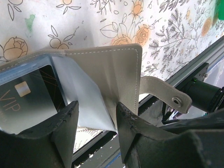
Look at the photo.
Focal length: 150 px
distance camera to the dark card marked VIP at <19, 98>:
5.0 inches
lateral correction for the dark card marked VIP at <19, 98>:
left
